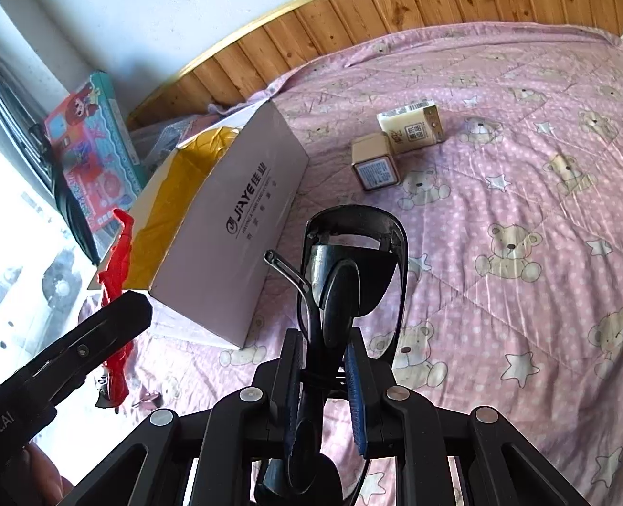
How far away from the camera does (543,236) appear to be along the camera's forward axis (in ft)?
0.66

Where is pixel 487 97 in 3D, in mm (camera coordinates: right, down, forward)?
(261, -237, 339)

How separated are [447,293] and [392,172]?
0.15 m

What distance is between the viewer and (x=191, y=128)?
2.415 ft

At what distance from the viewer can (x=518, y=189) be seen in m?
0.24

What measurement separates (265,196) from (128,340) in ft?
0.87

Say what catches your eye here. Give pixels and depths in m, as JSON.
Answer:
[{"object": "black sunglasses", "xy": [352, 269], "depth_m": 0.111}]

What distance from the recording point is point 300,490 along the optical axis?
7.7 cm

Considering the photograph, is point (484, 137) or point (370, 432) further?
point (484, 137)

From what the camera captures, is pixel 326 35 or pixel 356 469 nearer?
pixel 356 469

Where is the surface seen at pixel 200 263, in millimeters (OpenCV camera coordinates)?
(-102, 9, 257)

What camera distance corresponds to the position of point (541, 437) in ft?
0.39

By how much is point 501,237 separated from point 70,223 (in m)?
0.96

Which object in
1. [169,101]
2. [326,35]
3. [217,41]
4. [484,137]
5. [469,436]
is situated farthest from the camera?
[169,101]

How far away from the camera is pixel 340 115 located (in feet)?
1.61

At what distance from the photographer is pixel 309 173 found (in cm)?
42.6

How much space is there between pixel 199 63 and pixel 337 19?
16.61 inches

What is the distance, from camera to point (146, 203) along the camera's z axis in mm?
428
